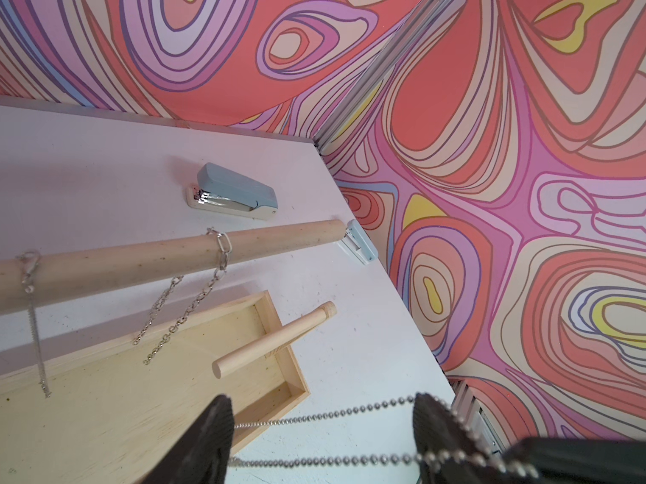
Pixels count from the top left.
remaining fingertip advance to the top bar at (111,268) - 0.04 m
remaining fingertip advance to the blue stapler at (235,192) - 0.38 m
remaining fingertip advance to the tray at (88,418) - 0.11 m
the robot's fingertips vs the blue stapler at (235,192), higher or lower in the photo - lower
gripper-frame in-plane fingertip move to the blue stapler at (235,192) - left 0.14 m / down 0.04 m
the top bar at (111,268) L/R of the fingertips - left
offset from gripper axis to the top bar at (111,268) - left 0.09 m / up 0.03 m
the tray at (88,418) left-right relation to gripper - left
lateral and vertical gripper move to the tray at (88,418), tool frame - left 0.22 m / down 0.17 m
